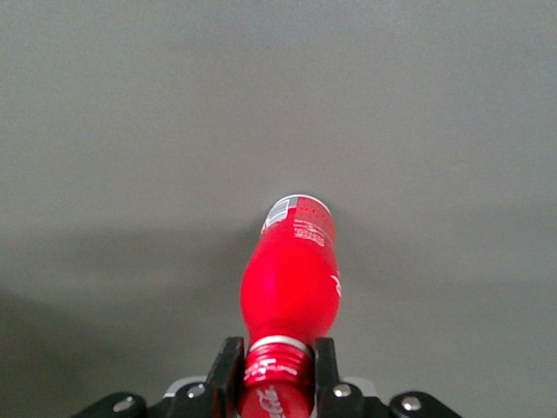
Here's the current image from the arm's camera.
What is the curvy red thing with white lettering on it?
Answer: a bottle
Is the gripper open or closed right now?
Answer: closed around an object
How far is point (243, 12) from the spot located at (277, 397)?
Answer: 240 mm
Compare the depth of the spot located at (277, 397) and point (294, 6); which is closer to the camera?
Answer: the spot located at (277, 397)
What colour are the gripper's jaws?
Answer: The gripper's jaws are black.
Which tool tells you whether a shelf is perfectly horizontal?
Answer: a spirit level
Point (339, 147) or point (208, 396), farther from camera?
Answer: point (339, 147)
